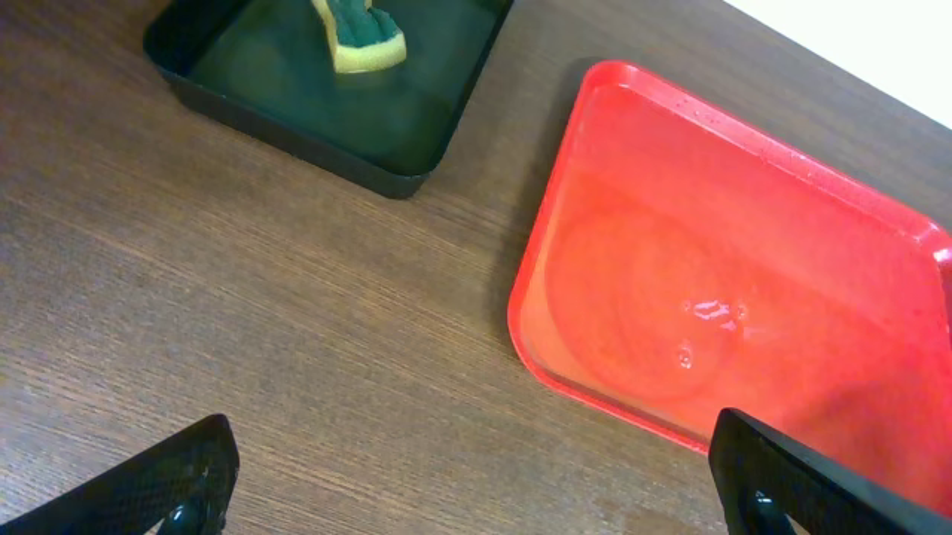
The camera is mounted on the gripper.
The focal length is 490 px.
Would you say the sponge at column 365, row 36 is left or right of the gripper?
Left.
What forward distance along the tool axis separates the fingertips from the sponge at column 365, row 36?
30.6 centimetres.
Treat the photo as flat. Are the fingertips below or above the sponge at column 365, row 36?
Below.
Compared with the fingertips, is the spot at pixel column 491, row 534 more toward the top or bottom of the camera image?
Bottom.
